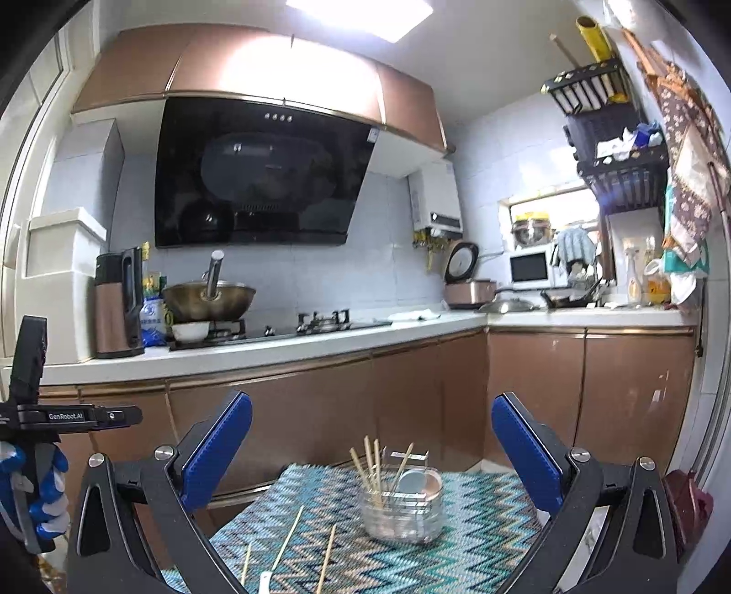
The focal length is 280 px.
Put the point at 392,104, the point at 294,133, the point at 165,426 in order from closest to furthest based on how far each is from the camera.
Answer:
the point at 165,426 < the point at 294,133 < the point at 392,104

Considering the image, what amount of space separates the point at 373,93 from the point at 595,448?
177.1 cm

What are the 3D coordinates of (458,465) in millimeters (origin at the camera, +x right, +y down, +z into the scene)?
(381, 677, 1065)

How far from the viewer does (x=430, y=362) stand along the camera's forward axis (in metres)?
0.954

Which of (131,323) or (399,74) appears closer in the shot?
(131,323)

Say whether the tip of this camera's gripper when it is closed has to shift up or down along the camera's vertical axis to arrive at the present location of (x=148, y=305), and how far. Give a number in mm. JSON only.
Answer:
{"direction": "up", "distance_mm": 56}

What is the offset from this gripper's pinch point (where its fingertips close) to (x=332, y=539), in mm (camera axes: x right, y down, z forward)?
(-72, 379, 256)

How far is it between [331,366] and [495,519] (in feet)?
1.811

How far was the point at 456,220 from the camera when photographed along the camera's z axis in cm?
170.2

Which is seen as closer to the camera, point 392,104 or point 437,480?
point 437,480

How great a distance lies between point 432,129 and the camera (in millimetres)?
1240

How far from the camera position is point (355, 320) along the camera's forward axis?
1.443 meters

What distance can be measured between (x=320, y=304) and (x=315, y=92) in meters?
0.966

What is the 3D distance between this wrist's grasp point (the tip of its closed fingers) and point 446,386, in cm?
94.9

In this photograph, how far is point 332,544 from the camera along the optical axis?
1.234 feet

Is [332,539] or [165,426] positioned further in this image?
[165,426]

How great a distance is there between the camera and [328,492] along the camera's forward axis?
1.792 ft

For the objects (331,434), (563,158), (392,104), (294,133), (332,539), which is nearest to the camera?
(332,539)

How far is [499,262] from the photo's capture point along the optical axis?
1.640 m

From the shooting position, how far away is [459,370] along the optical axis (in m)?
1.045

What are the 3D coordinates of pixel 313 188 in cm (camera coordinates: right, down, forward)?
(-23.9, -50.5, 106.9)

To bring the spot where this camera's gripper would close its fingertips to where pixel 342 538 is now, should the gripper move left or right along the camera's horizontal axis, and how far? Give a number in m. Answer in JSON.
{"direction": "left", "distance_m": 0.054}

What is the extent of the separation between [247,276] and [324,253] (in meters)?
0.396

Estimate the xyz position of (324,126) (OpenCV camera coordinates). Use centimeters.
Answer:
(-18.6, -72.4, 92.1)

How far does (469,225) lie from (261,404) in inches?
67.19

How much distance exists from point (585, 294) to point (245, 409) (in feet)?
5.003

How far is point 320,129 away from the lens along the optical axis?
920 millimetres
